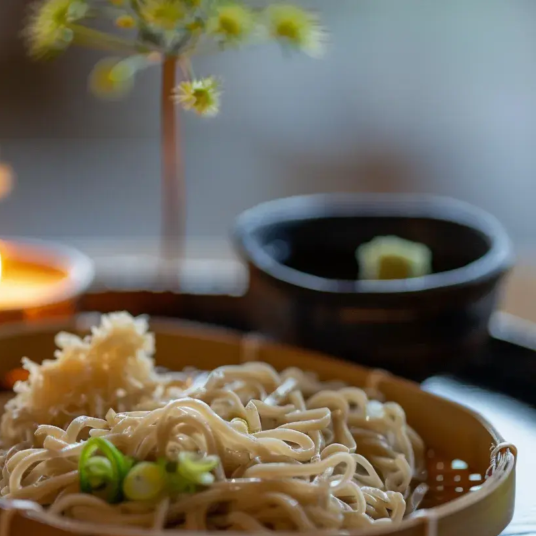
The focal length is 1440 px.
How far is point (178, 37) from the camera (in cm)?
52.4
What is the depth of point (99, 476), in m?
0.41
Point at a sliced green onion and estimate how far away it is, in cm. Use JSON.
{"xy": [103, 469], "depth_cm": 40.8}
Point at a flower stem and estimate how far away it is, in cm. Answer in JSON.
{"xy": [171, 180], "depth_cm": 59.0}
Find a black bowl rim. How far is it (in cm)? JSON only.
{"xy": [375, 207], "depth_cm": 58.6}
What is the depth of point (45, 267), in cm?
59.4
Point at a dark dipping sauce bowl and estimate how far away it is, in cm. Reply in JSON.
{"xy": [375, 309], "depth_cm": 50.8}
